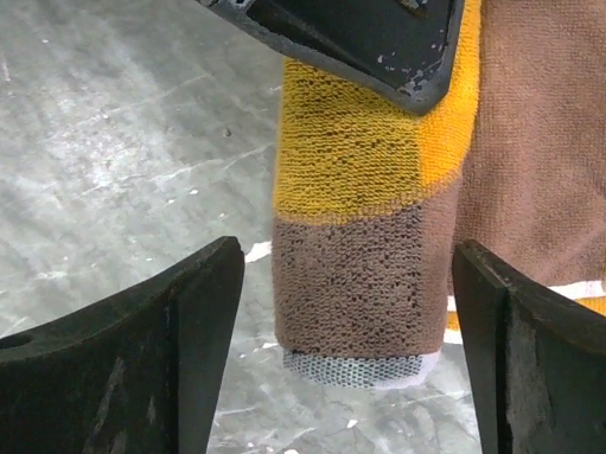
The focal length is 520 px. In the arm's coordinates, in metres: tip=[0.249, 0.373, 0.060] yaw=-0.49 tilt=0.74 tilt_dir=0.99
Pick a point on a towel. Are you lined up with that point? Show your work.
Towel: pixel (522, 168)
Where the gripper would land if it went straight down: (346, 250)
Offset right in the picture ≈ 0.065 m
Offset up in the picture ≈ 0.019 m
Picture right, in the arm's axes = (cos(yaw), sin(yaw)) = (cos(-0.49), sin(-0.49)) = (0.882, -0.471)
Picture up, in the arm's axes = (-sin(yaw), cos(yaw)) = (0.471, 0.882)
Move = offset right × picture right + offset up × picture up = 0.065 × (0.882, -0.471) + 0.019 × (0.471, 0.882) = (0.066, -0.014) m
Goal = tip + move = (0.249, 0.373) + (0.066, -0.014) = (0.315, 0.359) m
Length of the move = √(0.066² + (-0.014)²) = 0.067 m
Lined up (within 0.02 m)? 0.067 ≥ 0.02, so no
